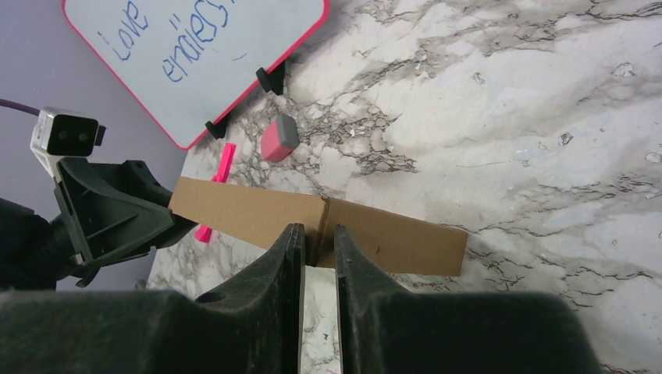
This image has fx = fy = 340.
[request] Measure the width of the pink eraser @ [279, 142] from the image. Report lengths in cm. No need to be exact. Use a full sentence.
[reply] The real width of the pink eraser @ [279, 142] is roughly 6cm.
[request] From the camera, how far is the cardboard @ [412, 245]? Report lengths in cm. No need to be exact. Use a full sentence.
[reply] The distance between the lens and the cardboard @ [412, 245] is 19cm.
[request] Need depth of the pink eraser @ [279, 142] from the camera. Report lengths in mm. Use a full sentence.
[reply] From the viewpoint of this photo, the pink eraser @ [279, 142] is 392mm away.
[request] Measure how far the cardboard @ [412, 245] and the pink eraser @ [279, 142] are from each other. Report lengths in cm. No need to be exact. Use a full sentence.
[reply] distance from the cardboard @ [412, 245] to the pink eraser @ [279, 142] is roughly 24cm
